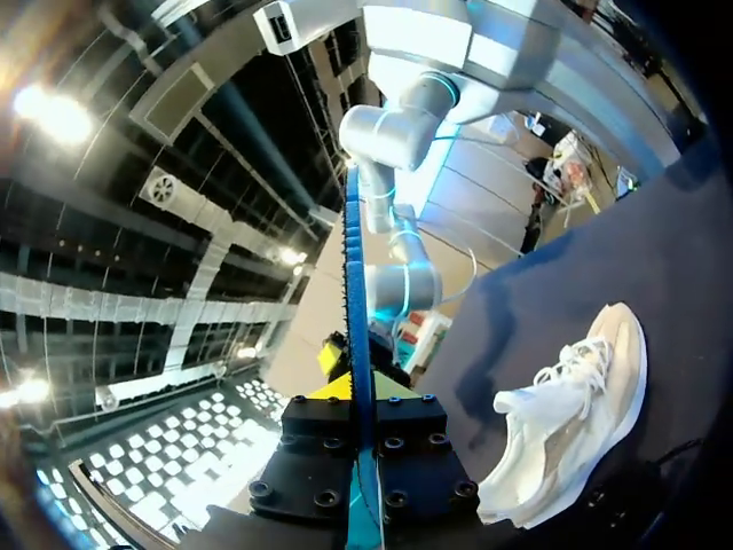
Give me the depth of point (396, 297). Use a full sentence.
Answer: The camera's distance to point (396, 297) comes out to 0.54m.
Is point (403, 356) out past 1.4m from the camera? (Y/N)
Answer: Y
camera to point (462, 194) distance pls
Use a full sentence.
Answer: From the lens, point (462, 194) is about 2.26m away.
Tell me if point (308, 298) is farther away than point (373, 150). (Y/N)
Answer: Y
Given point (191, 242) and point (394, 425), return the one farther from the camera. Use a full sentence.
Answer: Of point (191, 242) and point (394, 425), the one farther from the camera is point (191, 242).
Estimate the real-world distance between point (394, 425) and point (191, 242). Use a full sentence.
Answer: The distance separating point (394, 425) and point (191, 242) is roughly 6.46m.
